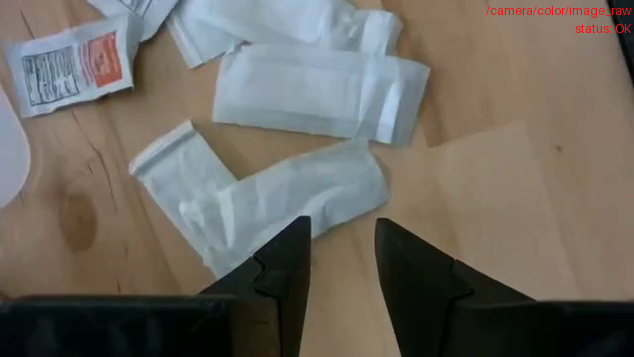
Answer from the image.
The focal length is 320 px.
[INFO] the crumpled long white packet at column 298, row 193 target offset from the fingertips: 0.019 meters to the left, then 0.006 meters up, then 0.024 meters forward
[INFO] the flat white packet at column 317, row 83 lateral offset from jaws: 0.011 meters to the left
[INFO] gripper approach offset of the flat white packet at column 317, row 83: 0.044 meters
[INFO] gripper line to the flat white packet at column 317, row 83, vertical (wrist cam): 0.048 meters up
